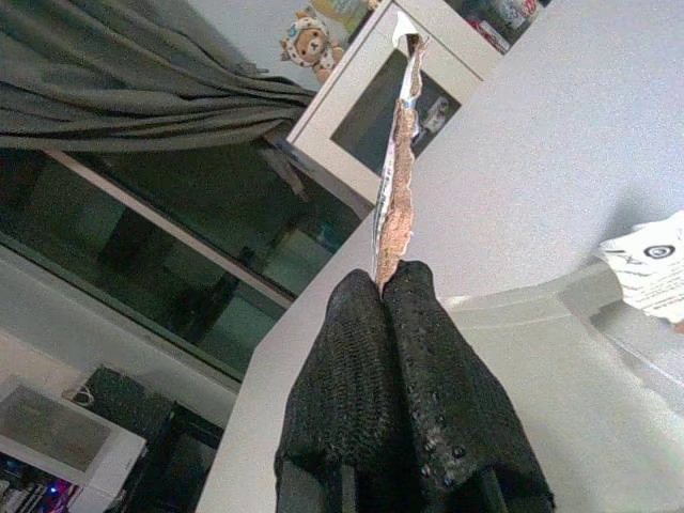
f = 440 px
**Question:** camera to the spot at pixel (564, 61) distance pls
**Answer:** 0.378 meters

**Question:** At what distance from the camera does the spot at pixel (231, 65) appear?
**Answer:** 1.201 meters

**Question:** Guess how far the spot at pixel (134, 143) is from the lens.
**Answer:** 1.250 meters

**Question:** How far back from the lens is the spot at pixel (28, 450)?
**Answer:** 1.093 meters

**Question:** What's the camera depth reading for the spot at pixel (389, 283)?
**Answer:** 0.088 meters

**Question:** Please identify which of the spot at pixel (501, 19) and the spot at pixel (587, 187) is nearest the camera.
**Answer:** The spot at pixel (587, 187)

